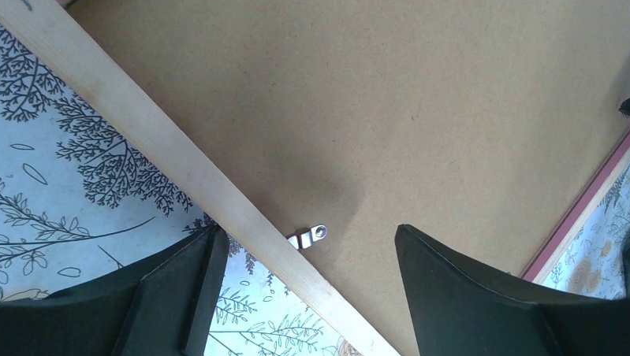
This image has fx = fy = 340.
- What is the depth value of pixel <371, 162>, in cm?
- 17.9 cm
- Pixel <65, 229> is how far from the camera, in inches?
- 4.9 in
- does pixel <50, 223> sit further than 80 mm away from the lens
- yes
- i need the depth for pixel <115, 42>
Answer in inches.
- 4.6 in
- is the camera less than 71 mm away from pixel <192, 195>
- no
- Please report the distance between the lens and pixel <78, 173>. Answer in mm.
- 122 mm
